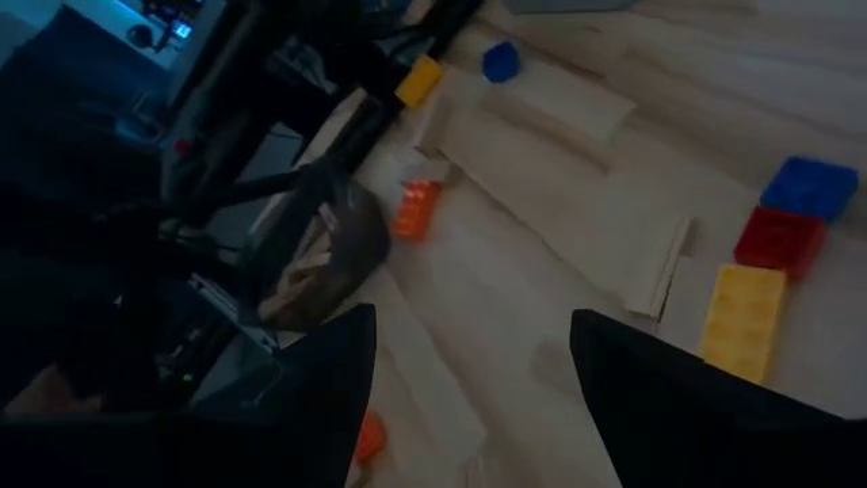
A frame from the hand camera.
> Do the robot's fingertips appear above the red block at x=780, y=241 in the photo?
No.
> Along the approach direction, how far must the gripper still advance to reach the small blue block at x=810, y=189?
About 14.3 cm.
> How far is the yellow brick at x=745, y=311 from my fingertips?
About 20.8 cm.
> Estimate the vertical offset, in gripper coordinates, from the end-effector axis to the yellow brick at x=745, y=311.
6.2 cm down.
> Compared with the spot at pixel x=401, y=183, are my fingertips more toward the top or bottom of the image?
Bottom.
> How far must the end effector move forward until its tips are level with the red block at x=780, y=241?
About 13.1 cm.
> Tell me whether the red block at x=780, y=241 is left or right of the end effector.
Right.
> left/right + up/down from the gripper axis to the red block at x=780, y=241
17.9 cm right and 2.6 cm down.
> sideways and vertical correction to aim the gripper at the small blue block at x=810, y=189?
19.7 cm right and 0.1 cm up.
